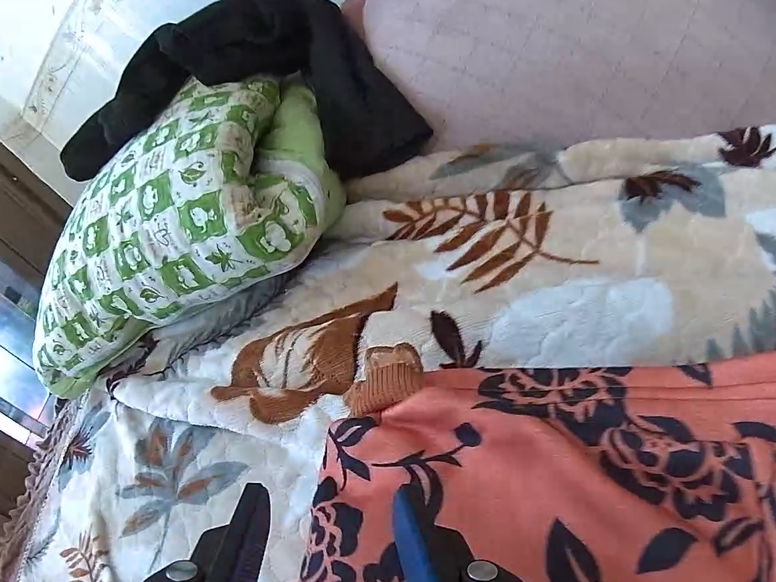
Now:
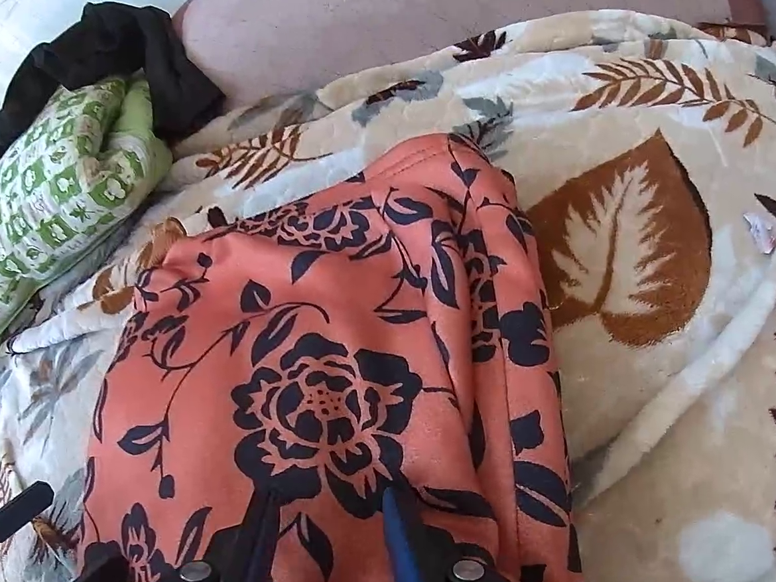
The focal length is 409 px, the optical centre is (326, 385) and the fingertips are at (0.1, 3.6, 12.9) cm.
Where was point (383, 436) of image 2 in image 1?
out of view
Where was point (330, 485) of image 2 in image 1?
out of view
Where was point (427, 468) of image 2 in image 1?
out of view
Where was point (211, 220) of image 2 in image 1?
[439, 335]
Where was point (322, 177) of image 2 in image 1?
[617, 324]
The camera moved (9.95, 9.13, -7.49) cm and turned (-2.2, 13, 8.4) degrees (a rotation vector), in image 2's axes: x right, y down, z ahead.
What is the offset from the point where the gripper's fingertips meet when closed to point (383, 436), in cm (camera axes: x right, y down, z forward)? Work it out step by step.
Same point in image 1: out of view, so can't triangulate
Depth ~ 13.4 cm
Right of the camera = (x - centre x) * depth / focal length = (383 - 326) * 13.4 / 409 = 1.9 cm
Down from the camera = (y - centre y) * depth / focal length = (436 - 385) * 13.4 / 409 = 1.7 cm
Offset = (right, down, depth) - fingertips = (1.9, 1.7, 13.4) - (0.1, 3.6, 12.9) = (1.8, -1.9, 0.5) cm
Between the fingers? maybe
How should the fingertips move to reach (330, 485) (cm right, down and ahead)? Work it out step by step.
Same point in image 1: out of view, so can't triangulate
Depth ~ 13.1 cm
Right of the camera = (x - centre x) * depth / focal length = (330 - 326) * 13.1 / 409 = 0.1 cm
Down from the camera = (y - centre y) * depth / focal length = (485 - 385) * 13.1 / 409 = 3.2 cm
Offset = (right, down, depth) - fingertips = (0.1, 3.2, 13.1) - (0.1, 3.6, 12.9) = (0.0, -0.4, 0.2) cm
Between the fingers? yes
